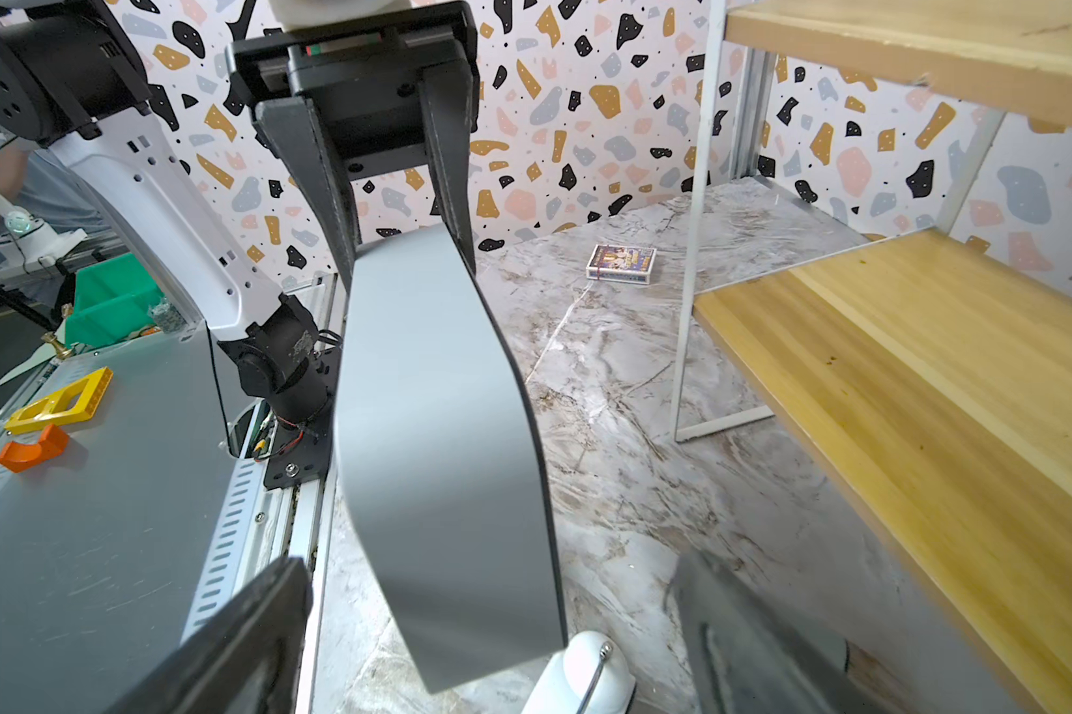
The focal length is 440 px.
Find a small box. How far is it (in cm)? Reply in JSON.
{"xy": [622, 264], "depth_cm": 62.6}
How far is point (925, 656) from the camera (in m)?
0.28
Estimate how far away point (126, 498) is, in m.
0.52
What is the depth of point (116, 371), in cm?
71.5
